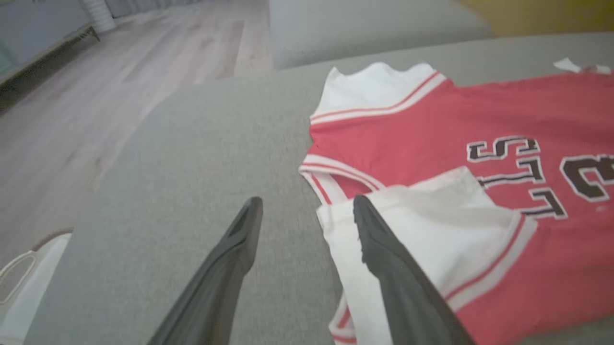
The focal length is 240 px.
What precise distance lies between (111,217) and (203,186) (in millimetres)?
101

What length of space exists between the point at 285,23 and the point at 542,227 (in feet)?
2.434

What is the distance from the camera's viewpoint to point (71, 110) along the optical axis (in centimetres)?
123.6

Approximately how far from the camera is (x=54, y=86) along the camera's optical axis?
1.539 metres

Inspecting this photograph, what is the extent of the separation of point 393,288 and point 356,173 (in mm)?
148

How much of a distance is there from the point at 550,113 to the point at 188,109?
445mm

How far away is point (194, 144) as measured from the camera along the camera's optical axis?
282 millimetres

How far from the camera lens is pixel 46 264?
18.46 inches

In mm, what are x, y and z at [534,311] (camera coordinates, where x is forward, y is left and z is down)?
(132, -136, 77)

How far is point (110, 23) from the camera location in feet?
7.984

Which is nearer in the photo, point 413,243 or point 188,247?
point 413,243

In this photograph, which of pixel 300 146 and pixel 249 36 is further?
pixel 249 36

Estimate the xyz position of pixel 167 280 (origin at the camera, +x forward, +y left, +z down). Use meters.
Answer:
(0.179, 0.108, 0.076)

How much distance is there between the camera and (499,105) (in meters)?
0.245

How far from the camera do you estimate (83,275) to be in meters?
0.196

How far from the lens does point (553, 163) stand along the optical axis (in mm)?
196

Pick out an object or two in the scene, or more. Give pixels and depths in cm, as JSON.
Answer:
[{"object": "garment", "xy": [431, 144], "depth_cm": 22.1}]

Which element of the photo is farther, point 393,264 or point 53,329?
point 53,329
